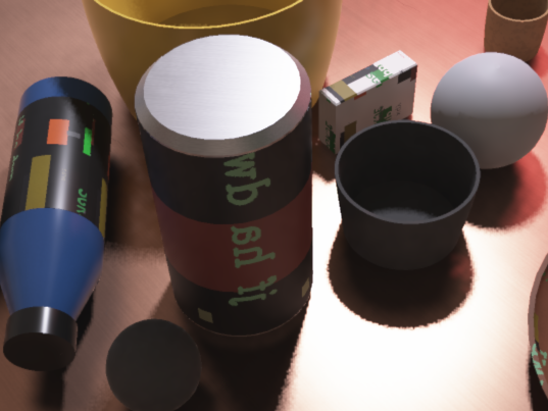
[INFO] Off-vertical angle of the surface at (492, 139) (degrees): 14°
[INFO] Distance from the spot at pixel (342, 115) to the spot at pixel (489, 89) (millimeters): 74 mm
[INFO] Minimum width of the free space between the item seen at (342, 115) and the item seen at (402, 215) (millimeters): 24 mm
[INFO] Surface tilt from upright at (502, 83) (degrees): 68°
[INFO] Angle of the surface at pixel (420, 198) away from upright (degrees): 90°
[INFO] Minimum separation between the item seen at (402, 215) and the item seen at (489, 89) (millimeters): 5 mm
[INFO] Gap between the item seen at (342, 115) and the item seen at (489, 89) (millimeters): 16 mm
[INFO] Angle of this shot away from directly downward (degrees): 42°
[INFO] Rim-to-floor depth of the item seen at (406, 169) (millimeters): 36 mm
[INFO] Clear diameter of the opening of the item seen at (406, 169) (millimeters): 62 mm
